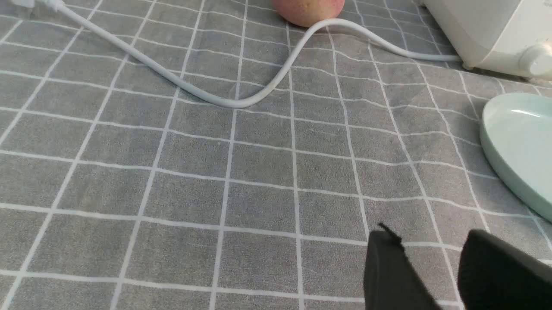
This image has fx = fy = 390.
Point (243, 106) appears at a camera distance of 30.5 cm.
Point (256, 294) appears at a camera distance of 20.2 cm.
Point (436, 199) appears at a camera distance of 28.0 cm.
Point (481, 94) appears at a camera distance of 39.7 cm.
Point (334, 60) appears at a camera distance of 39.0 cm.
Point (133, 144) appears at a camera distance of 25.2 cm.
